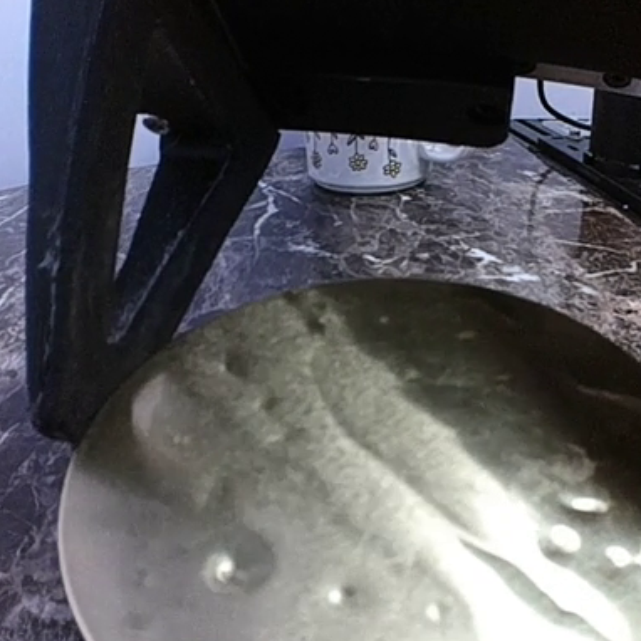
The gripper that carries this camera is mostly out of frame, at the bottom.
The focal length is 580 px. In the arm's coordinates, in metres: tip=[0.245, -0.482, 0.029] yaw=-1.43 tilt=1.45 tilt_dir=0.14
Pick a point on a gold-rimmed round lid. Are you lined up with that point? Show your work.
Gold-rimmed round lid: at (371, 499)
Going straight down, the gripper lands at: (393, 623)
Offset right in the image ≈ -0.001 m
Offset up in the image ≈ -0.009 m, ignoring height (the point only appears above the landing spot because of the viewpoint)
Image right, in the arm's axes = (cos(yaw), sin(yaw)) = (cos(-1.43), sin(-1.43)) = (0.140, -0.990)
Image up, in the arm's axes = (-sin(yaw), cos(yaw)) = (0.990, 0.140)
Move = offset right · image right + offset up · image up = -0.001 · (0.140, -0.990) + (-0.009) · (0.990, 0.140) = (-0.009, 0.000) m
Goal = tip + move = (0.245, -0.482) + (-0.009, 0.000) = (0.236, -0.482) m
Distance to move = √((-0.009)² + 0.000²) = 0.009 m
Lined up (within 0.02 m)? 0.009 < 0.02, so yes
